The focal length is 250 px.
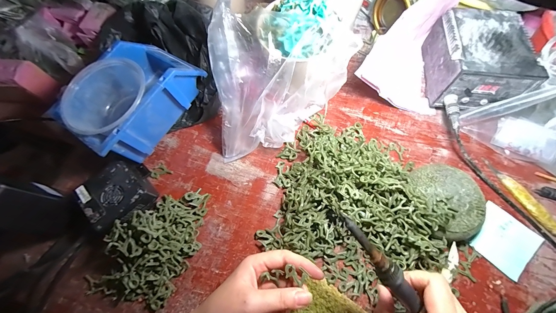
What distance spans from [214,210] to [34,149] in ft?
3.299

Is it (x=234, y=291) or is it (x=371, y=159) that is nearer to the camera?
(x=234, y=291)

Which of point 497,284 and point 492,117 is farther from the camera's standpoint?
point 492,117

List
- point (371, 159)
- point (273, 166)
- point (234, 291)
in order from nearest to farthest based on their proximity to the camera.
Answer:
point (234, 291), point (371, 159), point (273, 166)

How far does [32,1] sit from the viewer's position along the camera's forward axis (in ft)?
1.307

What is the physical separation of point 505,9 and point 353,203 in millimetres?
395

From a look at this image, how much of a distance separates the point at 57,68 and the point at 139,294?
0.454 meters

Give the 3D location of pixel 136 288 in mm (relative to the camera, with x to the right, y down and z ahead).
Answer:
(-187, 174, 327)

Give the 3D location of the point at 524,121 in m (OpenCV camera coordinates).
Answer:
(0.376, -0.054, 0.375)

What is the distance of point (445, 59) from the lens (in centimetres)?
38.2

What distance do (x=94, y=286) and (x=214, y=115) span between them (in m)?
0.299

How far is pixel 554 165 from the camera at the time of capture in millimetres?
363

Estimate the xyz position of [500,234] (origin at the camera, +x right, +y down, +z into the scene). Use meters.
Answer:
(0.312, 0.110, 0.346)

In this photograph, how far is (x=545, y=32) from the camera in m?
0.398

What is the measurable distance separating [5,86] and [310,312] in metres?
0.609

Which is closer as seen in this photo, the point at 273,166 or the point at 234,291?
the point at 234,291

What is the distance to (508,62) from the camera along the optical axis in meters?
0.343

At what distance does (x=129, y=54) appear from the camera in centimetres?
37.5

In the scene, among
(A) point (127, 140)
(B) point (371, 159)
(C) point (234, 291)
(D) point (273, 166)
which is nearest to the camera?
(C) point (234, 291)

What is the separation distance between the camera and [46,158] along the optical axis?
0.991m

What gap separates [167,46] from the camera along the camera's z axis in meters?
0.406

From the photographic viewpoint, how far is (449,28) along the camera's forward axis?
0.386 metres

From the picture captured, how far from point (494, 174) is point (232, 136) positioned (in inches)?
16.02
